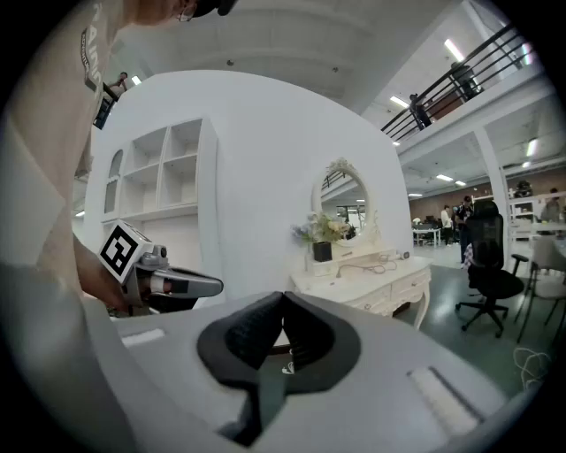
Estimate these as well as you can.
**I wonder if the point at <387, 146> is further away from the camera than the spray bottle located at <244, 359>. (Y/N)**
No spray bottle in view

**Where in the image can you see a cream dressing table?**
<370, 280>

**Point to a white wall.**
<256, 160>

